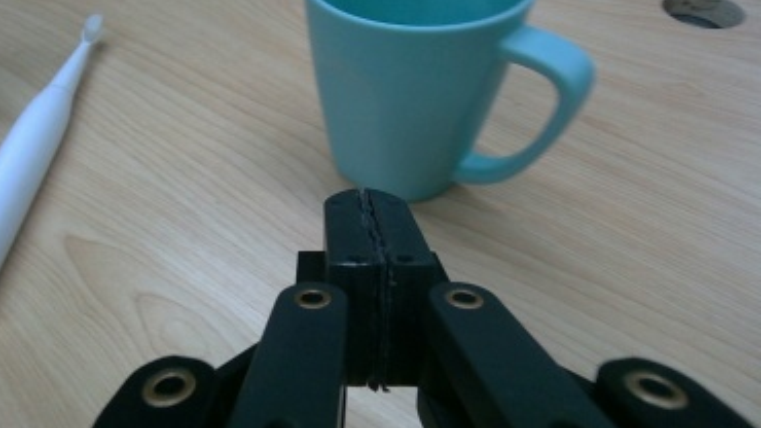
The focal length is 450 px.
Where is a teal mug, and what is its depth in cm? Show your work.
Location: (424, 64)
Endpoints: (315, 76), (593, 76)
Size in the image = 593 − 315 = 278 px
Actual size ≈ 10.1 cm
Depth = focal length × actual size ÷ size in the image = 450 × 10.1 ÷ 278 = 16.3 cm
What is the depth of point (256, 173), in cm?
24.3
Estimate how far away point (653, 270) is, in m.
0.193
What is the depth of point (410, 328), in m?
0.078
